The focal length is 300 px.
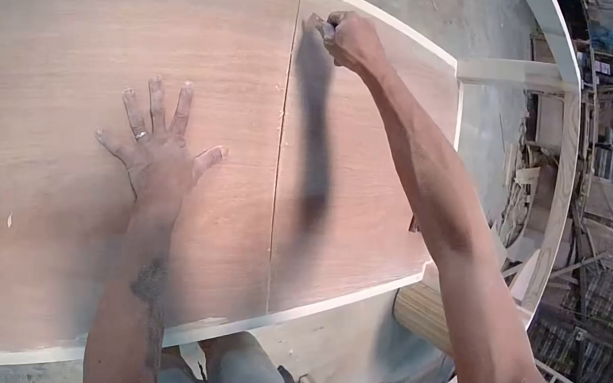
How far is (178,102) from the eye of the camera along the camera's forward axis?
33.9 cm

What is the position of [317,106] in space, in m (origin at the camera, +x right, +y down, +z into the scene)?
(0.018, -0.141, 0.482)

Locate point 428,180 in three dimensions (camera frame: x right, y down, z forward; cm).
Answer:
(11.9, -1.3, 27.6)

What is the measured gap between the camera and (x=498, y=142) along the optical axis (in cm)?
222.5

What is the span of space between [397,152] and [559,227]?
1.836 ft

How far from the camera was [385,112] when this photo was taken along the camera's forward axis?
1.074 ft

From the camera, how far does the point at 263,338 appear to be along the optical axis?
1297mm

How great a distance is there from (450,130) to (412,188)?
53.2 cm

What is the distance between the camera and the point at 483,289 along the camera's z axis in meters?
0.20

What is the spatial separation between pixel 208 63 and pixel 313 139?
0.21m

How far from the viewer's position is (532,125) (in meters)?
2.47

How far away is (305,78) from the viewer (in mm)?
455

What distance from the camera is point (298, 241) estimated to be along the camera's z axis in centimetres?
51.1

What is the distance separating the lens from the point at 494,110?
2.15 meters

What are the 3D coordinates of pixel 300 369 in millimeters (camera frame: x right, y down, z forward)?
(-29, 971, 1434)

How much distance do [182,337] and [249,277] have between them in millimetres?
152

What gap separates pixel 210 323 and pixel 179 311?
0.06m

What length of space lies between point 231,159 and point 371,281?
1.375 ft
